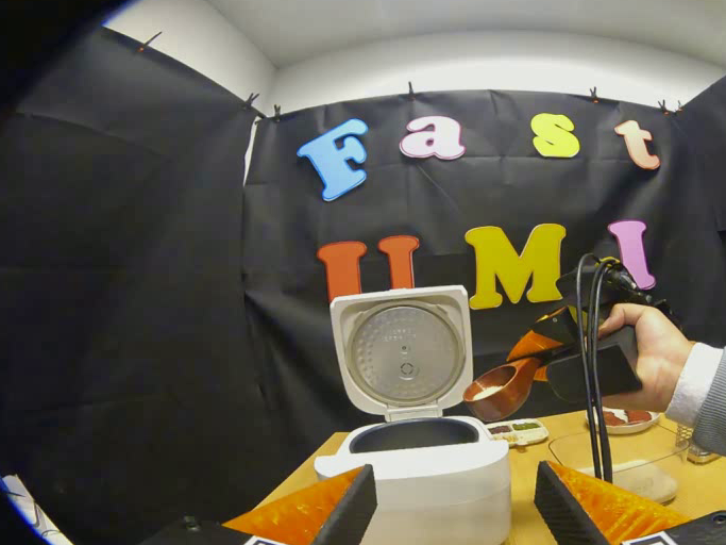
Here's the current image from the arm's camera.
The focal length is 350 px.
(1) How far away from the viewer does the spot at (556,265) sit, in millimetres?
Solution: Estimated at 907 millimetres.
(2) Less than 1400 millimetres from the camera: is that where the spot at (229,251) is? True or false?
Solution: true
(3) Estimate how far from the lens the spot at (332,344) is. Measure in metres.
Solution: 0.951 metres, roughly.
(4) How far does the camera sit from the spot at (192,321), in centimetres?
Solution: Depth: 80.6 centimetres.
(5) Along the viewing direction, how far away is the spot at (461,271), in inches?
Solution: Looks like 37.6 inches.
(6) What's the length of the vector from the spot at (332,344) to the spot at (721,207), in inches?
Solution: It's about 54.7 inches.
